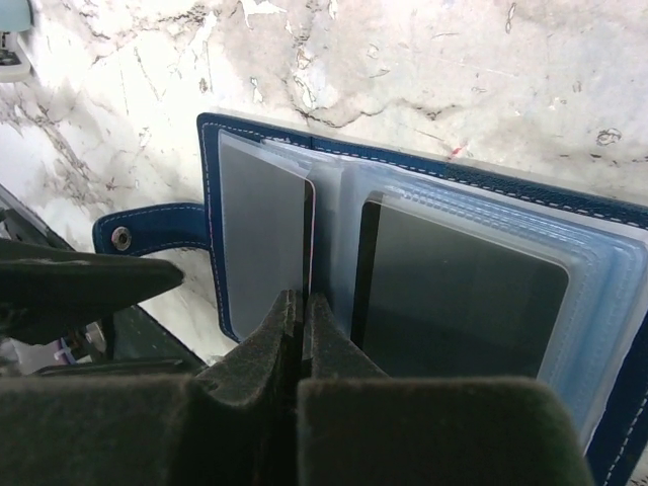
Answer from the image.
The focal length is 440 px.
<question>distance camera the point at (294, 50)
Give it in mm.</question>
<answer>That's 134 mm.</answer>
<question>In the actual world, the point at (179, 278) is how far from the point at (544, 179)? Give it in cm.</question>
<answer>It comes to 13.3 cm.</answer>
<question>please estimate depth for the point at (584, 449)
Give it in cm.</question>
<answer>Roughly 10.3 cm.</answer>
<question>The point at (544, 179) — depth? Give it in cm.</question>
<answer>About 9.9 cm from the camera.</answer>
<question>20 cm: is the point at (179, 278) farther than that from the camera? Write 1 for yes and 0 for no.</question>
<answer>0</answer>
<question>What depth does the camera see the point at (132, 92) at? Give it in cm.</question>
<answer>Close to 20.4 cm.</answer>
